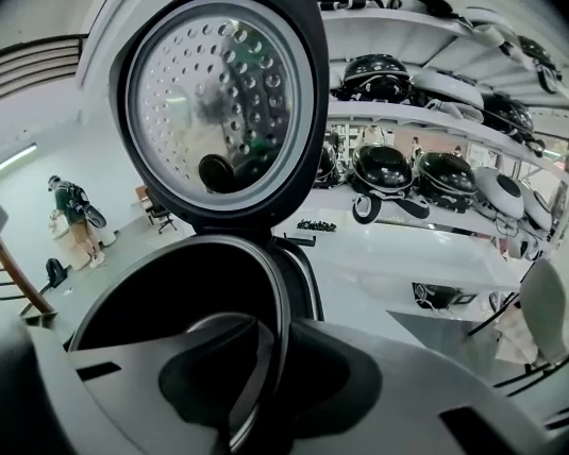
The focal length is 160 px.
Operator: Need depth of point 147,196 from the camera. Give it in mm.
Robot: Approximately 2976 mm.
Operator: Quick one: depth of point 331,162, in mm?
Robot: About 958 mm from the camera.
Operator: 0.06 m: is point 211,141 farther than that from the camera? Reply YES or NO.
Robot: YES
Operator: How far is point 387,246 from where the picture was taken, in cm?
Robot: Maybe 107.0 cm.
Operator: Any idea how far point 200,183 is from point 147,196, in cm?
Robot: Around 420.2 cm.
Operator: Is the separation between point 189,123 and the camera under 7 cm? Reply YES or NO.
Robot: NO
